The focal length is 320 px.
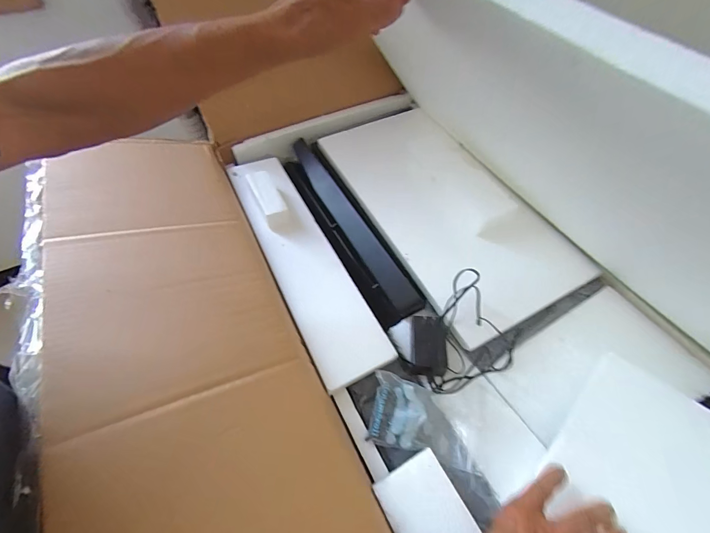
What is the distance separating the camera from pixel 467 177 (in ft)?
1.98

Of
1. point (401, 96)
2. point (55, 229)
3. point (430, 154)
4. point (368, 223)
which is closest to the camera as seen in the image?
point (55, 229)

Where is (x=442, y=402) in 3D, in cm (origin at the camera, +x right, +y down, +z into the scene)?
(11.6, 18.0, 42.4)

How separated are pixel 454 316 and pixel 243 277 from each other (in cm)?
31.1

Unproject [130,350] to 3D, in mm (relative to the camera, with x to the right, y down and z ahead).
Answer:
(-242, 91, 344)

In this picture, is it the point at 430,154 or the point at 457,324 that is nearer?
the point at 457,324

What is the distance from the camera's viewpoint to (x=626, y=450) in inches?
15.02

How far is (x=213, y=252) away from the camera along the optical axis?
1.509 feet

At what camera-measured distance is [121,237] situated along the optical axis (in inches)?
17.10

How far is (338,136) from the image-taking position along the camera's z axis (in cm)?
71.5

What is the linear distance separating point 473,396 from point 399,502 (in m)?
0.16

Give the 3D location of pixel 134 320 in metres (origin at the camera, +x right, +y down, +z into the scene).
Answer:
(-0.251, 0.062, 0.364)

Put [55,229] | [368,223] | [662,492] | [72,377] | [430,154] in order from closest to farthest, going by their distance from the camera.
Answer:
[72,377] → [662,492] → [55,229] → [368,223] → [430,154]

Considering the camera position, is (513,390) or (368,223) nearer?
(513,390)

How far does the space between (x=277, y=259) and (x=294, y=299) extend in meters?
0.08

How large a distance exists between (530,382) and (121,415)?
488mm

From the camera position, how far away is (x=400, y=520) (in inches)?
13.11

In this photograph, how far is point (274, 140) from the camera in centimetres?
70.7

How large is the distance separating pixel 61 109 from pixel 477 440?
545 millimetres

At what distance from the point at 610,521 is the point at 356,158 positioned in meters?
0.66

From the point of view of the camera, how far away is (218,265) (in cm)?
44.5

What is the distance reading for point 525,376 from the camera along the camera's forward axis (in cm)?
45.1

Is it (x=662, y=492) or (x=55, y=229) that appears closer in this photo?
(x=662, y=492)
